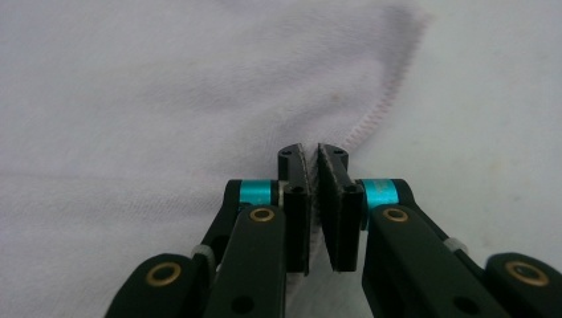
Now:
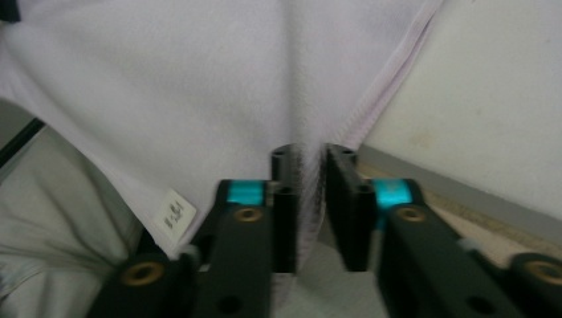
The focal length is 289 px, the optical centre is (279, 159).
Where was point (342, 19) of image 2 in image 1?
out of view
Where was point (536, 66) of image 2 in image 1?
out of view
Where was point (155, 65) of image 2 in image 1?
out of view
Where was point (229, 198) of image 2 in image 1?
on the gripper
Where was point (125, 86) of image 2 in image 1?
out of view
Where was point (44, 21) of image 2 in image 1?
out of view
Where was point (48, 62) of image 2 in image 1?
out of view
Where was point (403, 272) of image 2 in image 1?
on the gripper
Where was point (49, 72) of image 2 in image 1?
out of view
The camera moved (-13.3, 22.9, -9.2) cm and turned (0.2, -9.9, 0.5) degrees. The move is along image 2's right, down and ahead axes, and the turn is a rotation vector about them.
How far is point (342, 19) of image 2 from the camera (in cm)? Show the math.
Same point in image 1: out of view, so can't triangulate
Depth by eye ≈ 14.2 cm
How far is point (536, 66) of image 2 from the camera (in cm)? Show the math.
Same point in image 1: out of view, so can't triangulate
Depth by eye ≈ 12.4 cm
